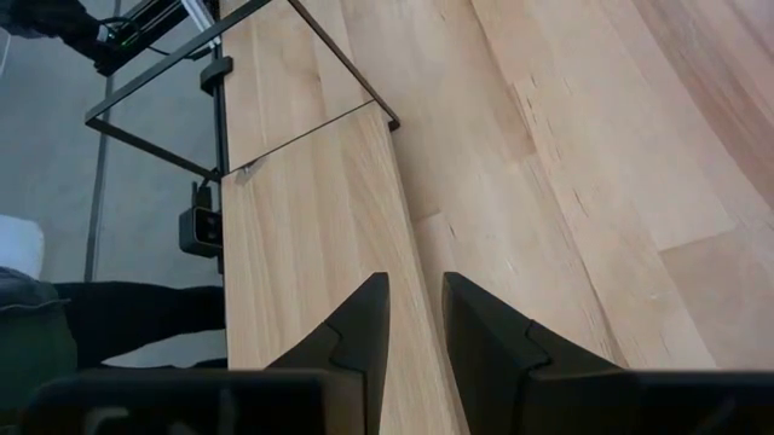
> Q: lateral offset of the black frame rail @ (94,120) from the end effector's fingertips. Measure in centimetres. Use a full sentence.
Seen from the wrist camera, the black frame rail @ (94,120) is offset from the fingertips by 24.2 cm to the left.
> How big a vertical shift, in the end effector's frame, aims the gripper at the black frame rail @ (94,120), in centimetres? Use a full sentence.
Seen from the wrist camera, the black frame rail @ (94,120) sits off the gripper axis vertically, at 2.2 cm up.
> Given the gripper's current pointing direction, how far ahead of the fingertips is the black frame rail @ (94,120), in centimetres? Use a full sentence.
The remaining forward travel before the fingers are even with the black frame rail @ (94,120) is 22.2 cm.
